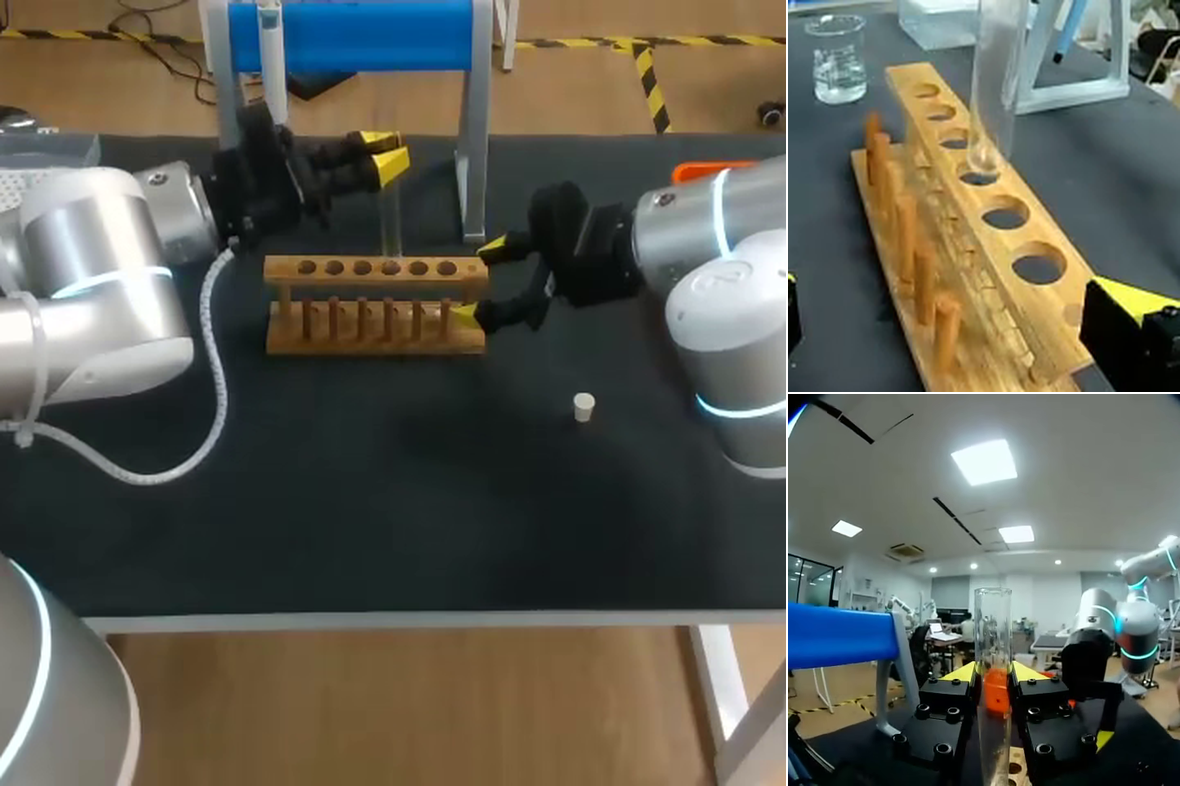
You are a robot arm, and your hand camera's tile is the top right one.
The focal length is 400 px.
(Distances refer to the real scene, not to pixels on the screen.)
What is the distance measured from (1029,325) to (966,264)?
0.11 meters

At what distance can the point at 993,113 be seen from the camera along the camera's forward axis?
17.4 centimetres

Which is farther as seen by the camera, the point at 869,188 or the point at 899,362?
the point at 869,188

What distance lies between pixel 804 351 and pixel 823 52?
287 mm

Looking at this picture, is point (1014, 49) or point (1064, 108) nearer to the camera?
point (1014, 49)

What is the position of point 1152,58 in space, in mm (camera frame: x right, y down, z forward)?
(710, -543, 1501)

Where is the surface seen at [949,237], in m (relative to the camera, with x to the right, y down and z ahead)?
(-0.022, 0.027, 0.258)

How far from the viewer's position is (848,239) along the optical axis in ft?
0.87

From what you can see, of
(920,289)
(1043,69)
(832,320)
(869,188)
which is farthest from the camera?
(1043,69)

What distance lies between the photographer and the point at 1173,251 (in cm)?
28.0

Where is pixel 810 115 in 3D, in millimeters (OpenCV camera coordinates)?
(-178, -80, 380)

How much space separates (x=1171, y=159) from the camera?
37.2 cm

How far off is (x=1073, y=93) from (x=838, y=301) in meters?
0.33

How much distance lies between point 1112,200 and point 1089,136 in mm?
95

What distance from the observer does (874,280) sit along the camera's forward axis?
244 millimetres

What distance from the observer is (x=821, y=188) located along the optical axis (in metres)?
0.30

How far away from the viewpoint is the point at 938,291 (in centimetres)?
22.4

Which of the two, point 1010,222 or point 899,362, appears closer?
point 899,362

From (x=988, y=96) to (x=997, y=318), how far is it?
120 mm

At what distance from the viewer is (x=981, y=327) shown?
0.690 feet

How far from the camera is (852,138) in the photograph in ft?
1.17

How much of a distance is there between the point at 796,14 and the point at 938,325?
2050 millimetres

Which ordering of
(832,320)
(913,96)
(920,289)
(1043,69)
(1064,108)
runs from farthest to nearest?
1. (1043,69)
2. (1064,108)
3. (913,96)
4. (832,320)
5. (920,289)
